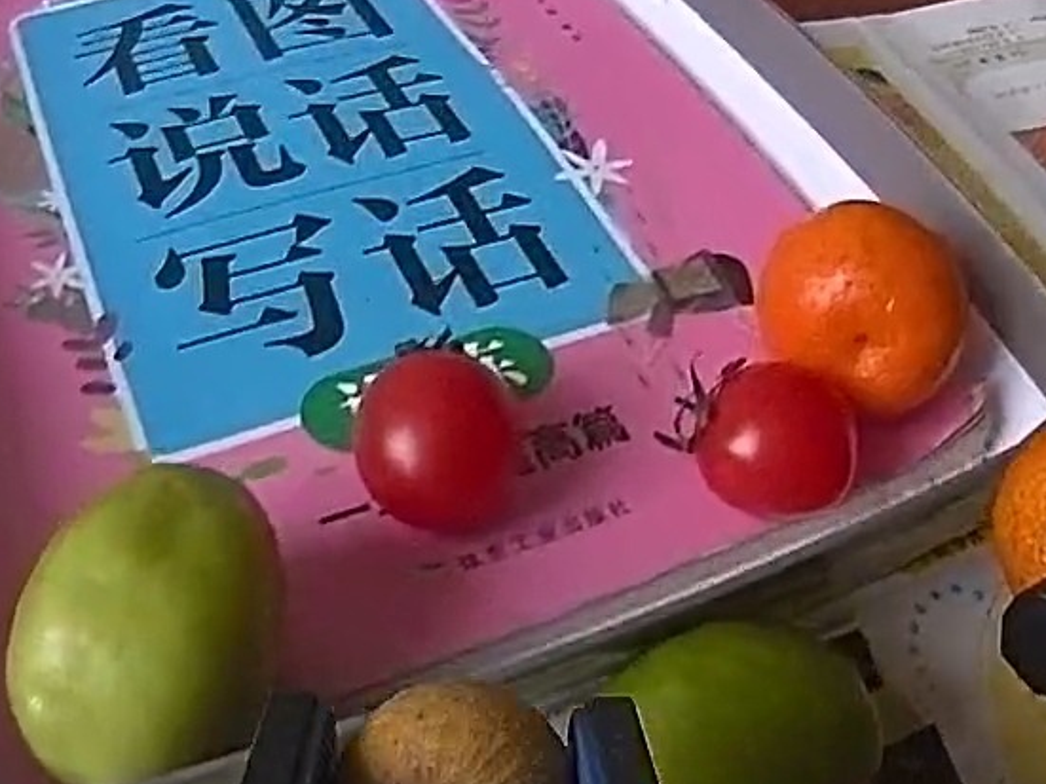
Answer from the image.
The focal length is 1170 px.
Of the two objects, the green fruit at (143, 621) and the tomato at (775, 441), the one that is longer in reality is the green fruit.
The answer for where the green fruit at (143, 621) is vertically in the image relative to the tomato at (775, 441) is down.
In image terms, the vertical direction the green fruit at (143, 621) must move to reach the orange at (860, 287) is up.
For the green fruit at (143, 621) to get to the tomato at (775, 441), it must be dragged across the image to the right.
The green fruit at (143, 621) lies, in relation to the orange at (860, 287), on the left side of it in the image.
